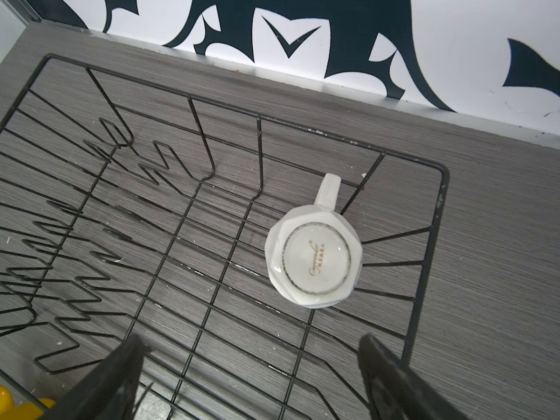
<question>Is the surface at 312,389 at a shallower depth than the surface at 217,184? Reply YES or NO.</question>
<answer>YES</answer>
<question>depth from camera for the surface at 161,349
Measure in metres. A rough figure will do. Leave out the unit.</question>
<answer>0.27</answer>
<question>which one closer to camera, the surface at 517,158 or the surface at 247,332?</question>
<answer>surface at 247,332</answer>
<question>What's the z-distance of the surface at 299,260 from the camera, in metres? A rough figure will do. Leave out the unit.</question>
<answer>0.17</answer>
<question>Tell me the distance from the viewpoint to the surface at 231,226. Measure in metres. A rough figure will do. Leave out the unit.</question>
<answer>0.31</answer>
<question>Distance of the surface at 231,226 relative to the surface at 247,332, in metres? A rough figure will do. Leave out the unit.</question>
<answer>0.12</answer>
